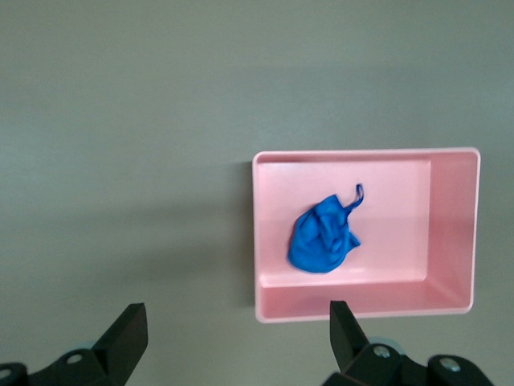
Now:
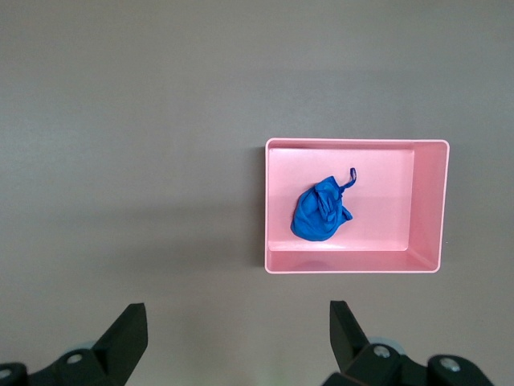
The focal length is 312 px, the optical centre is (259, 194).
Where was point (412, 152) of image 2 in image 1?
[428, 163]
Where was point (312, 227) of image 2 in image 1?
[313, 258]
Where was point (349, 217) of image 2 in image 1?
[357, 243]
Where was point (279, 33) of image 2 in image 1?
[266, 23]
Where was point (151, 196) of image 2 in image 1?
[113, 226]
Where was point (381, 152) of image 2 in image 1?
[392, 164]
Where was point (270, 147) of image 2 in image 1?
[259, 162]
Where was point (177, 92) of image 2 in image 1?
[142, 97]
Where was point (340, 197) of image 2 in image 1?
[347, 221]
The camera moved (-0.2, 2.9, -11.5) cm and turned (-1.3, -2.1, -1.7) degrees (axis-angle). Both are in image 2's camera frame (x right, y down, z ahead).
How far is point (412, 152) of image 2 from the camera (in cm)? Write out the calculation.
Match in image 1: (428, 163)
Lens distortion: small
Corrected for the turn = (428, 163) rotated by (1.3, 2.1, 1.7) degrees = (445, 160)
Shift in x = 445 − 412 = 33 px
Pixels from centre = 445 − 259 = 186 px
Depth = (focal length × move right − pixels from centre × move ahead) ÷ shift = (312 × (-0.2) − 186 × (-11.5)) ÷ 33 = (-62.4 − (-2139)) ÷ 33 = 2076.6 ÷ 33 = 62.9 cm
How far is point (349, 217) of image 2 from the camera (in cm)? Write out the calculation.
Match in image 1: (357, 243)
Lens distortion: small
Corrected for the turn = (357, 243) rotated by (1.3, 2.1, 1.7) degrees = (368, 239)
Shift in y = 239 − 217 = 22 px
Pixels from centre = 239 − 194 = 45 px
Depth = (focal length × move down − pixels from centre × move ahead) ÷ shift = (312 × 2.9 − 45 × (-11.5)) ÷ 22 = (904.8 − (-517.5)) ÷ 22 = 1422.3 ÷ 22 = 64.6 cm
